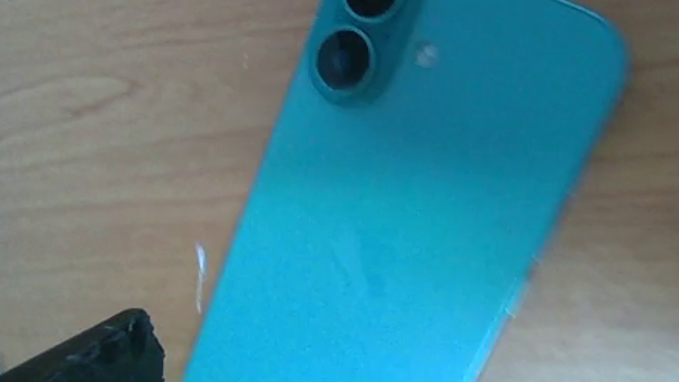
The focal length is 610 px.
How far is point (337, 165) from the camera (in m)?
0.145
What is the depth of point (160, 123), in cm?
17.3
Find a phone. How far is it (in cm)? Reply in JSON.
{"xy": [453, 96], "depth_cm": 13.4}
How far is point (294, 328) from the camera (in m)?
0.154
